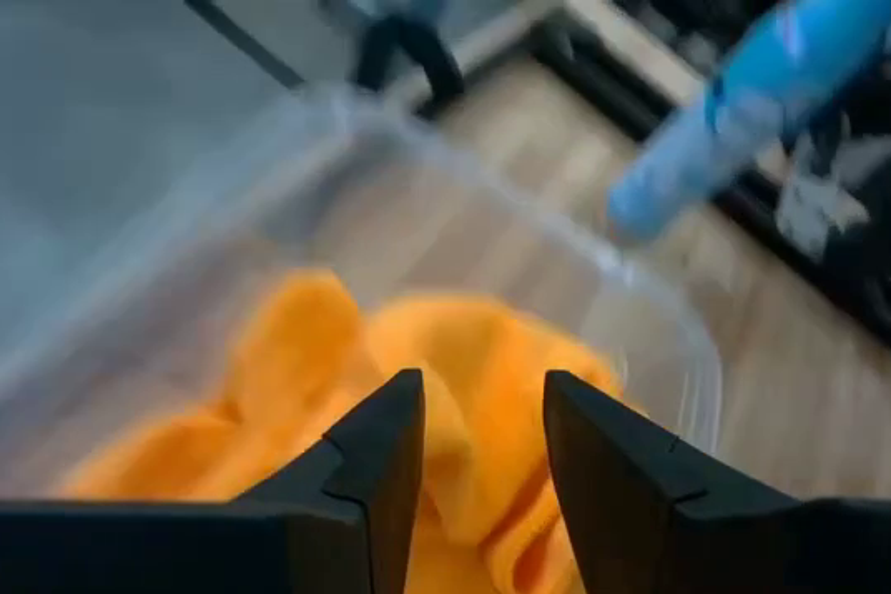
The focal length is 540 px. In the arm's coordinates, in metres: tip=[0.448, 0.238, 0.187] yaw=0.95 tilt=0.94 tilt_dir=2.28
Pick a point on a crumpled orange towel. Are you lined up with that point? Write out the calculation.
Crumpled orange towel: pixel (471, 358)
Where the gripper would land if lowered straight down: (342, 536)
Gap right in the image ≈ 0.022 m
Gap up in the image ≈ 0.043 m
Image right, in the arm's axes = (cos(yaw), sin(yaw)) = (cos(0.95), sin(0.95)) = (0.582, 0.813)
Image up, in the arm's axes = (-sin(yaw), cos(yaw)) = (-0.813, 0.582)
Move = gap right × image right + gap up × image up = 0.022 × (0.582, 0.813) + 0.043 × (-0.813, 0.582) = (-0.022, 0.043) m
Goal = tip + move = (0.448, 0.238) + (-0.022, 0.043) = (0.426, 0.281) m
Distance to move = √((-0.022)² + 0.043²) = 0.048 m
Lined up (within 0.02 m)? 0.048 ≥ 0.02, so no
